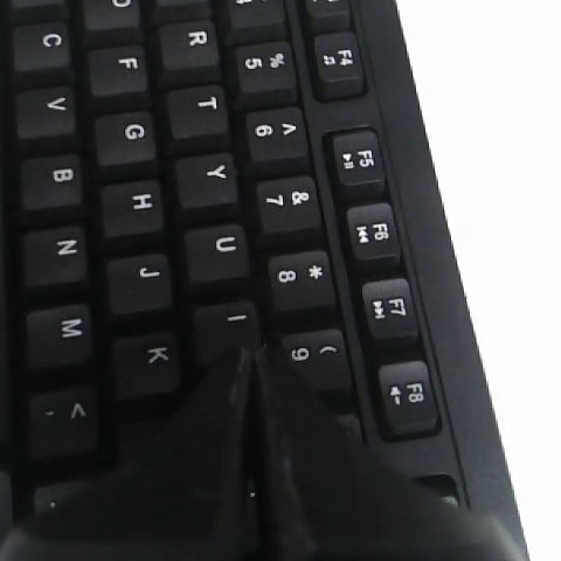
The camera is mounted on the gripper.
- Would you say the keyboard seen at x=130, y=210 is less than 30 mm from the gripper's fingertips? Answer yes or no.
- No.
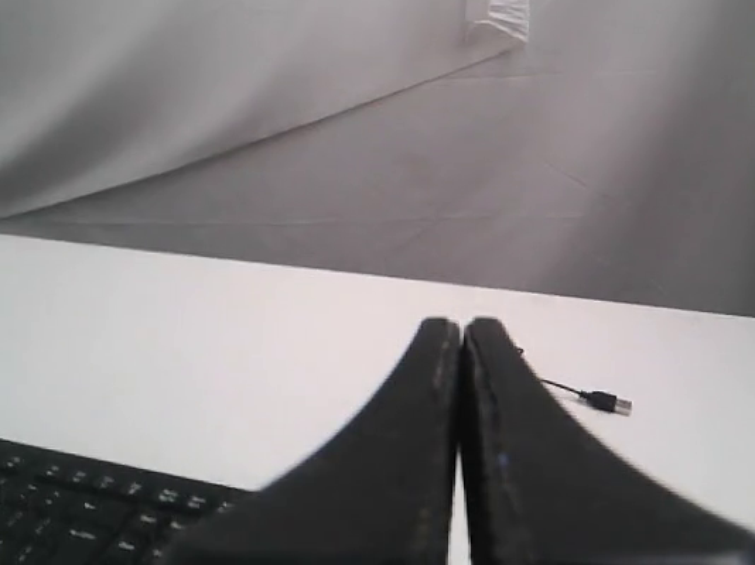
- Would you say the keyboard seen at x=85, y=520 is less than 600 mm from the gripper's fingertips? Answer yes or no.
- Yes.
